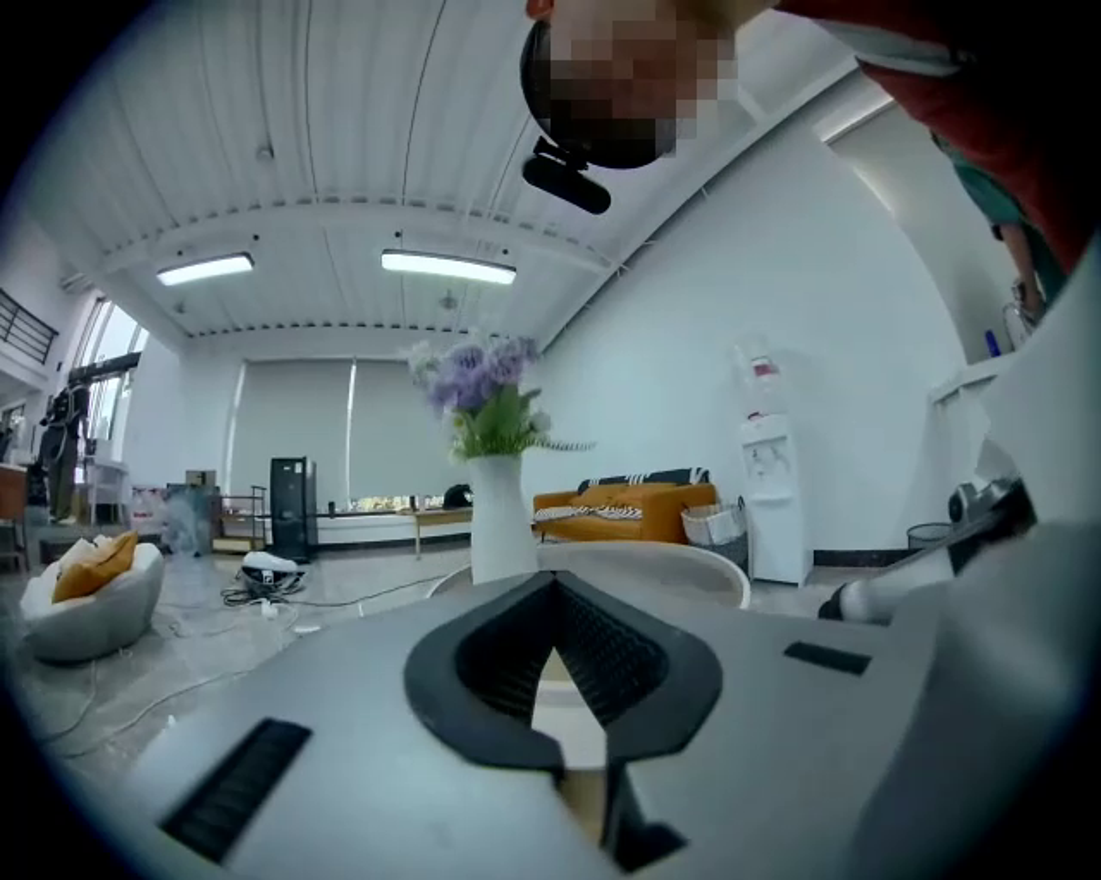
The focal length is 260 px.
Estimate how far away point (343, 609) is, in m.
1.06
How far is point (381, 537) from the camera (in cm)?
260.2
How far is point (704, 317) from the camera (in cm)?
163.1
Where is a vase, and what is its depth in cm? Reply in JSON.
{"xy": [503, 518], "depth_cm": 30.3}
